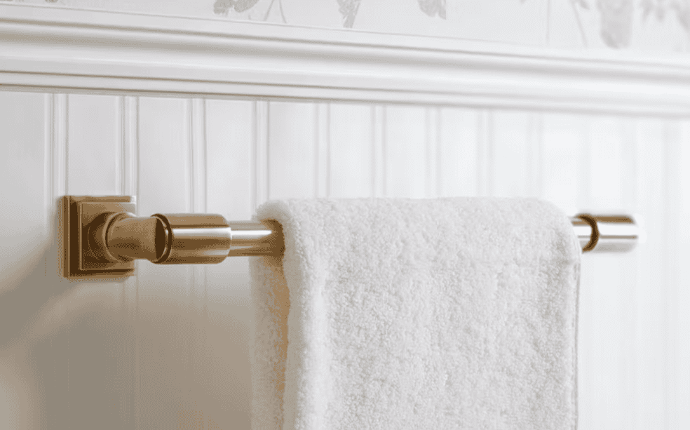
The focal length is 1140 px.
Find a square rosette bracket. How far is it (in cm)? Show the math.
Location: (80, 236)
Edge pixels: (89, 278), (92, 196)
Apparent span = sqrt((92 - 89)**2 + (278 - 196)**2) = 82 px
True span ~ 5.9 cm
Distance from the camera = focal length * true span / apparent span = 1140 * 5.9 / 82 = 82.0 cm
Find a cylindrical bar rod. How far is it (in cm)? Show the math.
Location: (268, 237)
Edge pixels: (88, 241), (639, 233)
Apparent span = sqrt((639 - 88)**2 + (241 - 233)**2) = 551 px
True span ~ 36.5 cm
Distance from the camera = focal length * true span / apparent span = 1140 * 36.5 / 551 = 75.5 cm
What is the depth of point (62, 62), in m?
0.81
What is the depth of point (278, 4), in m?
0.88
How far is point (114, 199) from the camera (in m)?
0.83
